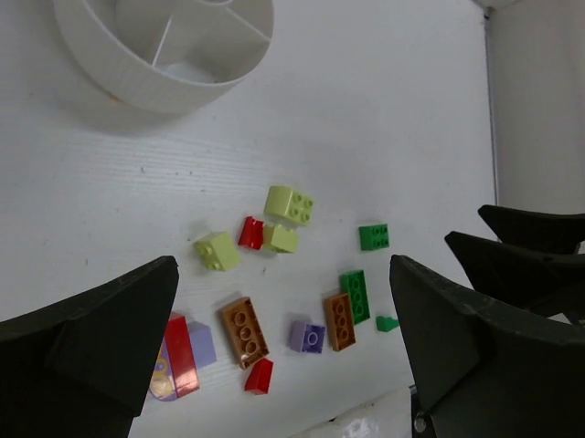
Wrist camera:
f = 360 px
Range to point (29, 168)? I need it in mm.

Roughly 260mm

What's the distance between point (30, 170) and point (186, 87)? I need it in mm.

Roughly 132mm

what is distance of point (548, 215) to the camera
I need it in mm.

Roughly 345mm

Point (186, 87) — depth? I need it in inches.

Roughly 9.7in

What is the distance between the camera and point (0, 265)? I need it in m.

Roughly 0.247m

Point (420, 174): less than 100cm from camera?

Yes

